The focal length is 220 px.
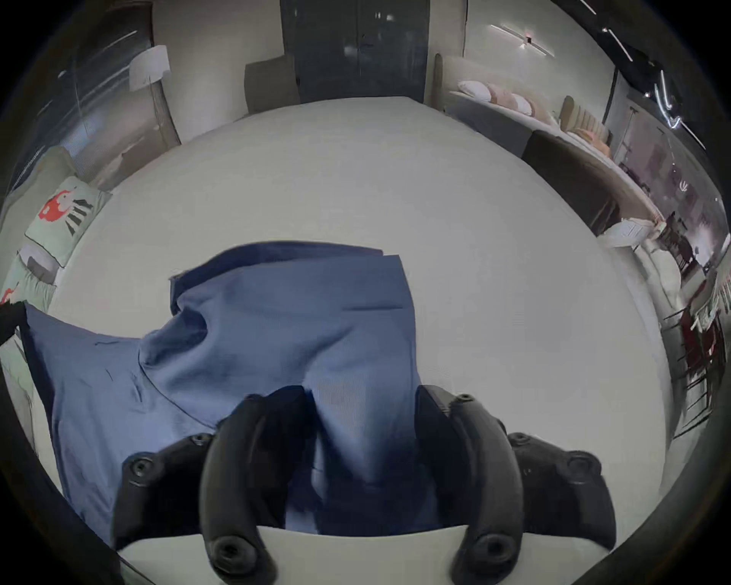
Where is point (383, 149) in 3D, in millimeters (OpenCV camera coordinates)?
(30, -233, 298)

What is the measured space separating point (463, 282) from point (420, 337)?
5.7cm

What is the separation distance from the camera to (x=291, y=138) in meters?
0.35

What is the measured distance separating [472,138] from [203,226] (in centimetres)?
55.4

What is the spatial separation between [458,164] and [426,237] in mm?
199

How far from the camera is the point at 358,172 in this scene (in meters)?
0.25

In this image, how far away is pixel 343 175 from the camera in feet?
0.81

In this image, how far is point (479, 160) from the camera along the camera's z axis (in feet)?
0.97

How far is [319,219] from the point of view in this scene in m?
0.20

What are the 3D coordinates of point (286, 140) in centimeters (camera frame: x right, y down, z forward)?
(-15.9, -31.0, 34.8)

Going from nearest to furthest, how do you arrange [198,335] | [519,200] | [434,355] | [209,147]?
[434,355], [198,335], [519,200], [209,147]

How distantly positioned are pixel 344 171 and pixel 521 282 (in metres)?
0.24

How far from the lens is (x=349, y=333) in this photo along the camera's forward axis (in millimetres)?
175

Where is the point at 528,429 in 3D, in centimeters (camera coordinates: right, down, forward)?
(10.7, 8.9, 9.6)

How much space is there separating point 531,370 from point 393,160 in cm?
30.1

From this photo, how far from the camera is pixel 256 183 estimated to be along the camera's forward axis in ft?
0.81

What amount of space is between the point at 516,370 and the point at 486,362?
2.6 cm

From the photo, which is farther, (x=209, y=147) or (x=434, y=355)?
(x=209, y=147)

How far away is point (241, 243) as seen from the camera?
18.2 centimetres

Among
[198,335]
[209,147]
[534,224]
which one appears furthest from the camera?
[209,147]

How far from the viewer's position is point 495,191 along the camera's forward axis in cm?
23.8

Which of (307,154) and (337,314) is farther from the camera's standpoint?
(307,154)

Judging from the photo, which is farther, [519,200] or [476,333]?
[519,200]
